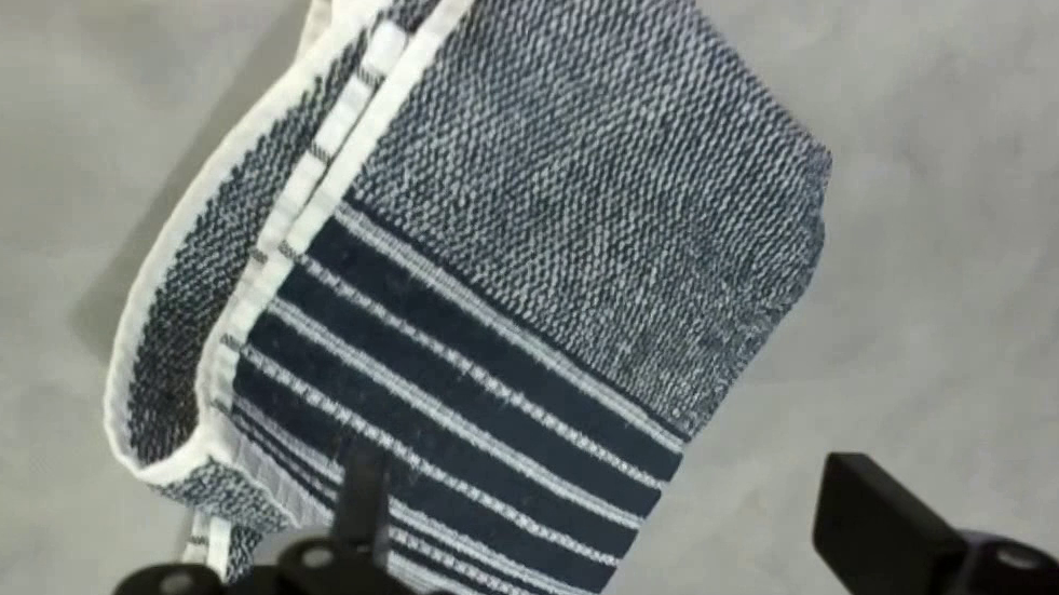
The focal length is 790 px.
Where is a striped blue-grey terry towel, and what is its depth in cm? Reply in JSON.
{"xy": [477, 271], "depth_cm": 25.6}
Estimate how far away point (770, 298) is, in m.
0.30
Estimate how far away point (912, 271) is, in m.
0.39
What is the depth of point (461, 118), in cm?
24.5
